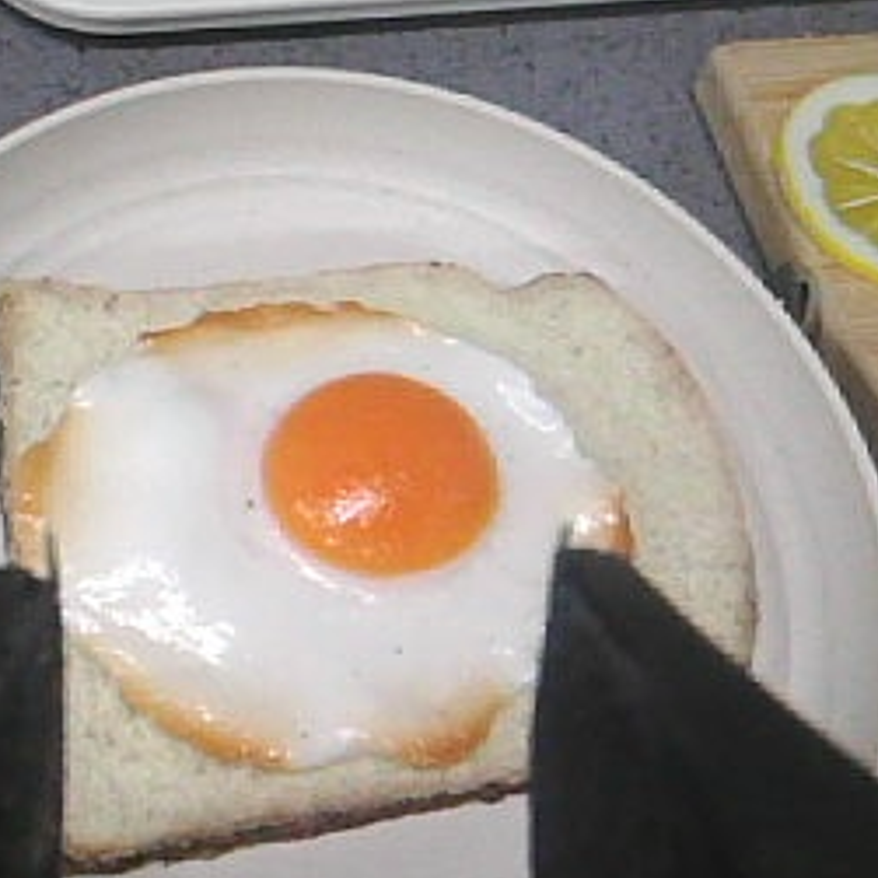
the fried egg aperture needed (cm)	8.9
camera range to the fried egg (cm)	29.6
